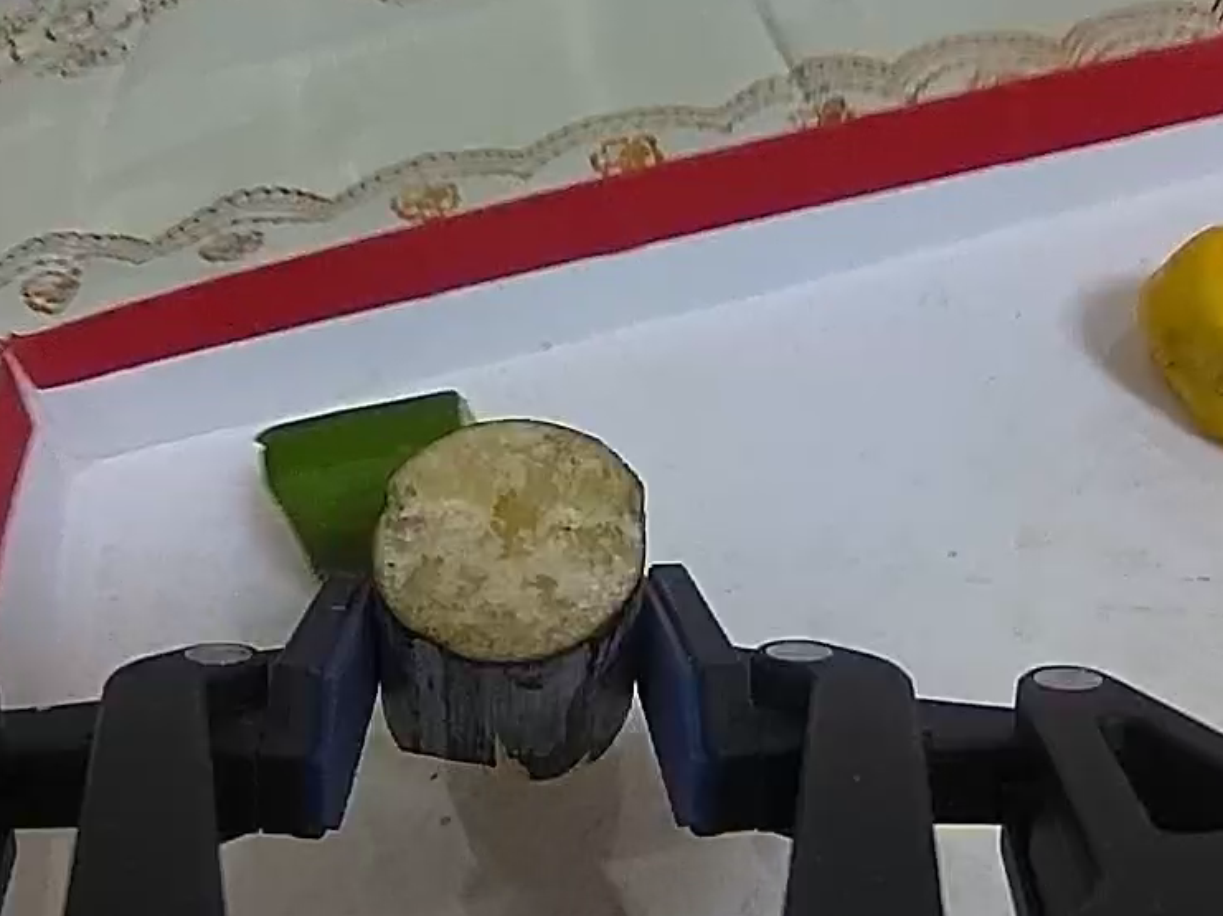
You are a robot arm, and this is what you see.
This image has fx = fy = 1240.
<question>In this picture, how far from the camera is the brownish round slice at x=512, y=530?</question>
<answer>Around 137 mm.</answer>
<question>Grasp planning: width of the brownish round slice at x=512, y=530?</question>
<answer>Around 30 mm.</answer>
